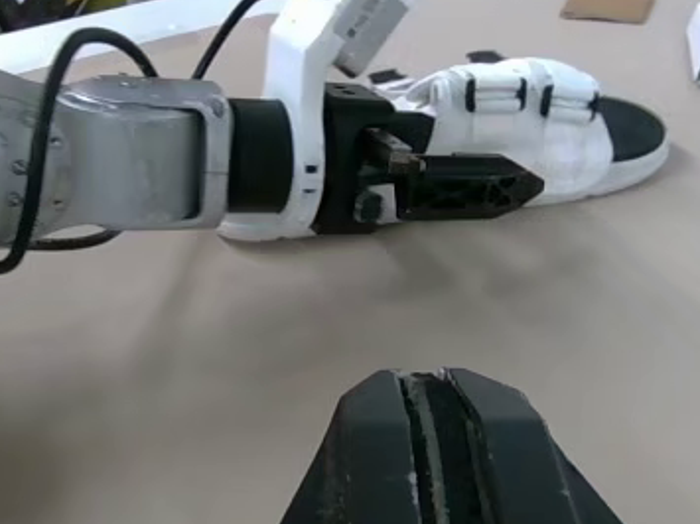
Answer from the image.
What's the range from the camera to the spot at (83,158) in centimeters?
About 29.0 centimetres.

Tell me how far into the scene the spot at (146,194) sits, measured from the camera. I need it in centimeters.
About 30.6 centimetres.

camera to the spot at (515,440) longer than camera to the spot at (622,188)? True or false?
False.

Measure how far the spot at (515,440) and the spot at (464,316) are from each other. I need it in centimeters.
About 29.5 centimetres.

